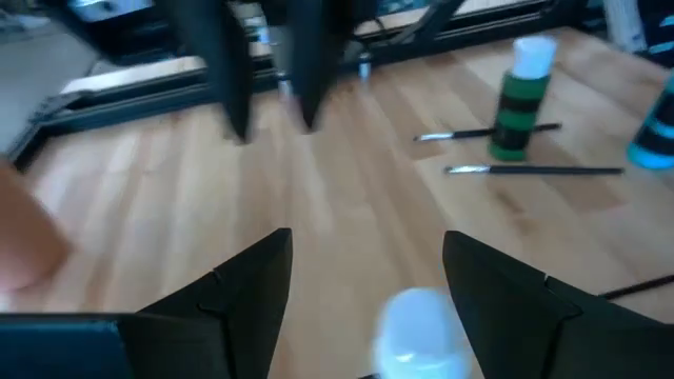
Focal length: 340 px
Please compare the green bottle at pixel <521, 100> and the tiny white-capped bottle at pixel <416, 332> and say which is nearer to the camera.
tiny white-capped bottle
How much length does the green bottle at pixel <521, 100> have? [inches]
4.0
